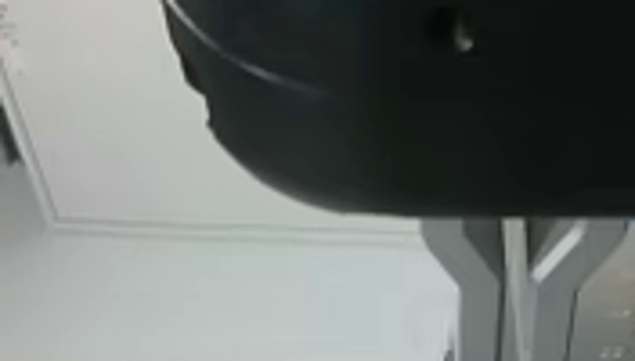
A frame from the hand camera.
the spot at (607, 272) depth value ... 0.35 m
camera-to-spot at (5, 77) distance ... 1.73 m
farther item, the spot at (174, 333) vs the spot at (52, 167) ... the spot at (52, 167)
